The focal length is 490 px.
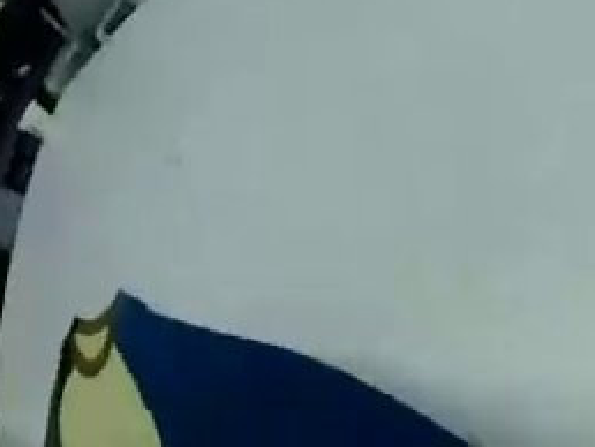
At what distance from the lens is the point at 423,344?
9.34 inches

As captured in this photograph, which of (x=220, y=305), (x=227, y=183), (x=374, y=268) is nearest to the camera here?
(x=374, y=268)

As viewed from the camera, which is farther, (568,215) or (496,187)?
(496,187)

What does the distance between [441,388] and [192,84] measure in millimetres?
456

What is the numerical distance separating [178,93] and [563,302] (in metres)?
0.500

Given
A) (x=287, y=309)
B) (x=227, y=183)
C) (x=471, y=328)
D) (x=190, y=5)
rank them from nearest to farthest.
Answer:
(x=471, y=328)
(x=287, y=309)
(x=227, y=183)
(x=190, y=5)

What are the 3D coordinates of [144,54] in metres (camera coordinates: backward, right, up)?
(-0.755, -0.275, 0.269)

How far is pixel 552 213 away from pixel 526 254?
0.025 metres

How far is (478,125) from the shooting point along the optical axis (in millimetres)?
264

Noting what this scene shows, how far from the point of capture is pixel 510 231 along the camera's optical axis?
0.742 feet

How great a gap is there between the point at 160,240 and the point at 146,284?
42mm

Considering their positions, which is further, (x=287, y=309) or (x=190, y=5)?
(x=190, y=5)

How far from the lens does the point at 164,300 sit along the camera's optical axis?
41.8 cm

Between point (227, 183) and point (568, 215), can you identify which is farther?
point (227, 183)

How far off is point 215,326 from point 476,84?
0.804 ft

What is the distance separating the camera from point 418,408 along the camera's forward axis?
0.226 m

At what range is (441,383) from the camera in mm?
222

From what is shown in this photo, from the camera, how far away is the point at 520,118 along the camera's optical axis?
24.8 cm

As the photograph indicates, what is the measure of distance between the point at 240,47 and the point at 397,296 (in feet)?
1.181

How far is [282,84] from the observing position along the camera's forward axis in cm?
41.9

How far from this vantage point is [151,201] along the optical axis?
0.503m

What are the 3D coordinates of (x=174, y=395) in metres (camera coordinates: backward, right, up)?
(-0.363, -0.106, -0.127)

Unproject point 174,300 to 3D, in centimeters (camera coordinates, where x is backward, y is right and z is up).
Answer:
(-40.7, -10.9, -6.2)
